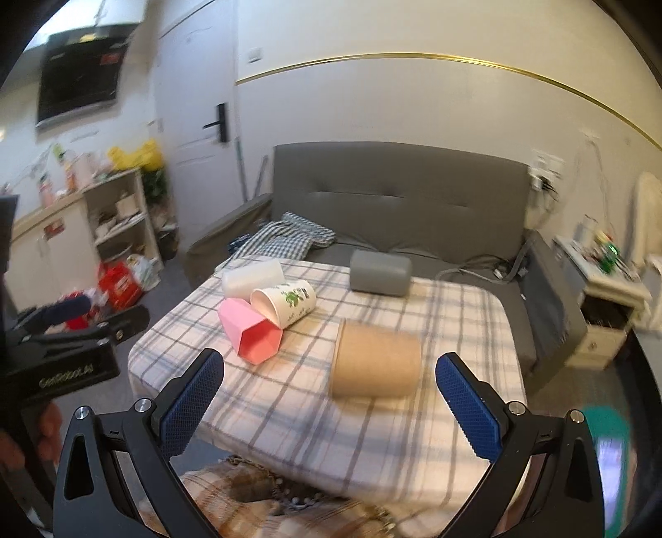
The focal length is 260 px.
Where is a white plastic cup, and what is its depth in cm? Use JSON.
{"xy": [253, 277], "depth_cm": 39.8}
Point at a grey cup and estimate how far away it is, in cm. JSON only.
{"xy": [380, 273], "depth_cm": 42.0}
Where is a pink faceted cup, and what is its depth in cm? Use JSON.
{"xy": [250, 331], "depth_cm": 30.2}
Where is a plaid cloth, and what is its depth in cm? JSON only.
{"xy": [420, 434], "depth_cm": 22.4}
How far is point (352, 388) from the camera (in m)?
0.243
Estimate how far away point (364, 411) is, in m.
0.257
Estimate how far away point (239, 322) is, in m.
0.308
